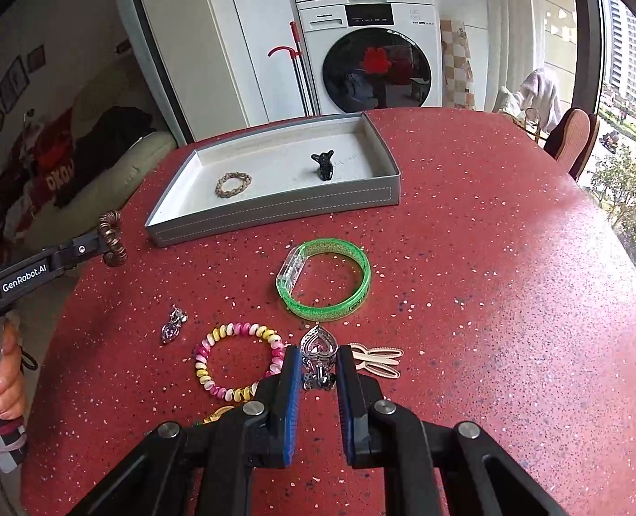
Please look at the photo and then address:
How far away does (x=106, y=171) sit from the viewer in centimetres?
88.7

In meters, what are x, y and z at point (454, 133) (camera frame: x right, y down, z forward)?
(0.223, -0.211, 0.388)

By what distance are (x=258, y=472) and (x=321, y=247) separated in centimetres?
18.5

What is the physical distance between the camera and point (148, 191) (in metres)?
0.449

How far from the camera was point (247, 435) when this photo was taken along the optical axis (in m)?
0.058

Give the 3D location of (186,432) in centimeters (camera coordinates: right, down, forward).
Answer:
(-3.7, 4.8, 6.0)

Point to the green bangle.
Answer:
(323, 279)

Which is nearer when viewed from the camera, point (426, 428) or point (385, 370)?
point (426, 428)

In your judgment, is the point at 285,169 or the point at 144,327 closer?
the point at 144,327

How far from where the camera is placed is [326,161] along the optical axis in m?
0.319

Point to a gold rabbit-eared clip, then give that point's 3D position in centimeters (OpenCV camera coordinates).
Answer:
(379, 361), at (4.1, 6.8, 17.3)

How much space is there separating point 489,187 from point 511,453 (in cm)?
28.2

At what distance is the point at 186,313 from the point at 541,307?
31.1 cm

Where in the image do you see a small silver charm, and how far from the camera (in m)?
[174,324], 0.218 m

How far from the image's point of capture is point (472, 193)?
0.908 feet

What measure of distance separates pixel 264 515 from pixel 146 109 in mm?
1634

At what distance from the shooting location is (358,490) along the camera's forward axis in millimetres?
118

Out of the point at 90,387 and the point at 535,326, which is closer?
the point at 535,326

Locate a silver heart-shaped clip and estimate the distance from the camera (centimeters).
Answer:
(318,346), 12.2 centimeters

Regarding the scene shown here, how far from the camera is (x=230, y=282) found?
0.808 ft

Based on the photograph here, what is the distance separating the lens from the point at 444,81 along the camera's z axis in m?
1.055

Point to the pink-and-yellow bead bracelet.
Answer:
(237, 364)
